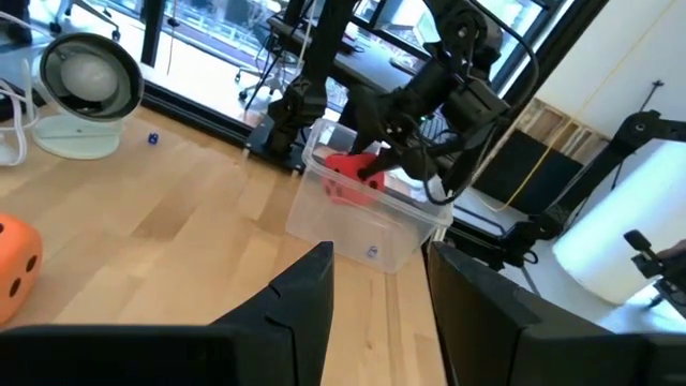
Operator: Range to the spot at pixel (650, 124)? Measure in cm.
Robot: I'd estimate 73.5 cm.
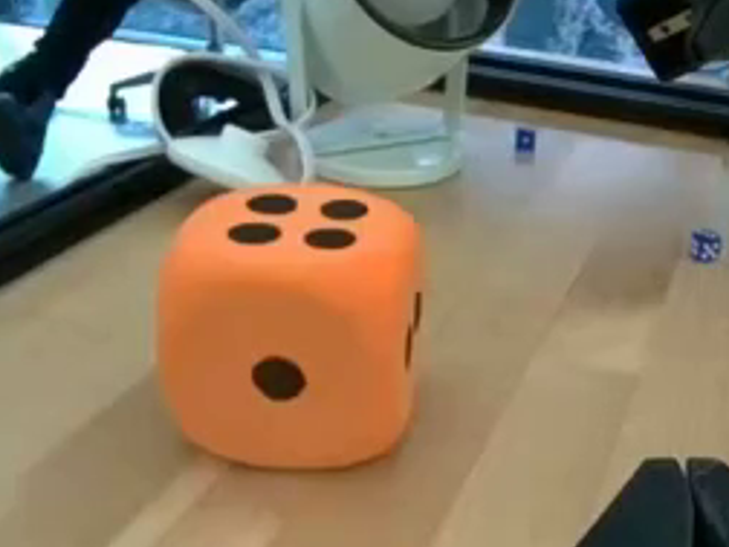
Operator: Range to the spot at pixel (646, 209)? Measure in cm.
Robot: I'd estimate 64.9 cm.
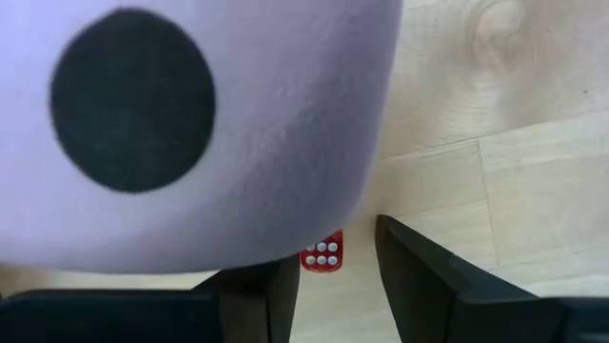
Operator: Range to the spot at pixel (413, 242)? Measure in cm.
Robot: I'd estimate 8.2 cm.
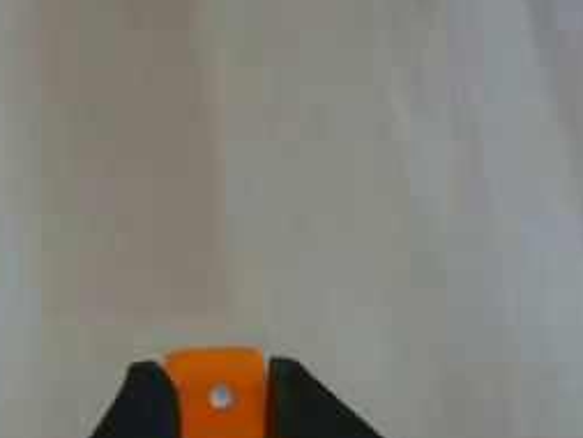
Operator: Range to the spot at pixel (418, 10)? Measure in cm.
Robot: I'd estimate 24.8 cm.
